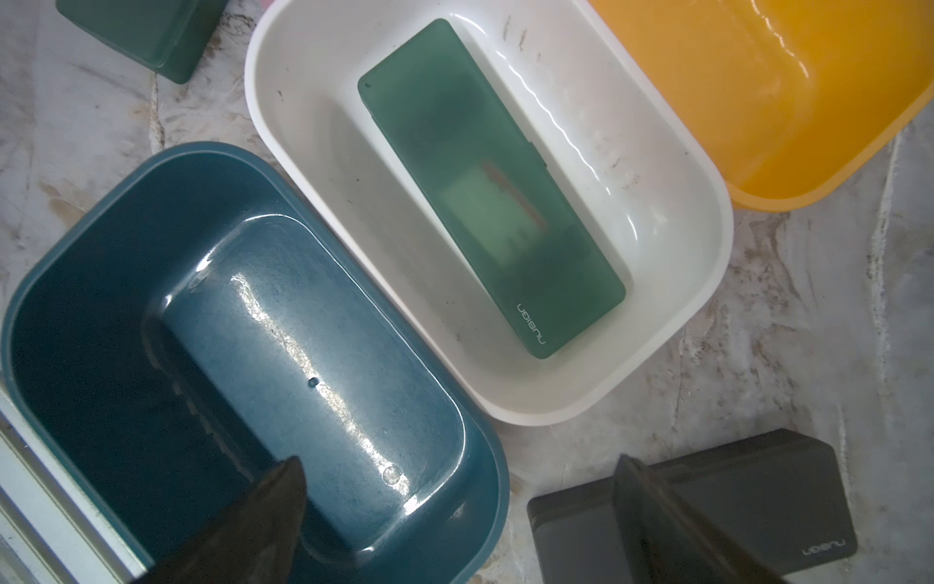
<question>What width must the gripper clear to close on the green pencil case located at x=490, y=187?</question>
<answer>I'd estimate 72 millimeters.</answer>
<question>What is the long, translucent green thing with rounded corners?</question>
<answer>A pencil case</answer>
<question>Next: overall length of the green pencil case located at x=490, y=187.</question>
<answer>Around 194 millimeters long.</answer>
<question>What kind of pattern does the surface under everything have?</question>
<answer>Grey marbling with pale veins and brownish patches</answer>
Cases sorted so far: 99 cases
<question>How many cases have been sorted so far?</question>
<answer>So far, 99 cases have been sorted.</answer>
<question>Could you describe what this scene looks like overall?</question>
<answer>Open plastic bins in dark blue, white and yellow-orange sit on a marbled grey surface, seen from above. A green case lies inside the white bin, and a black case rests on the surface at the lower right. Two dark gripper fingers reach in from the bottom edge.</answer>
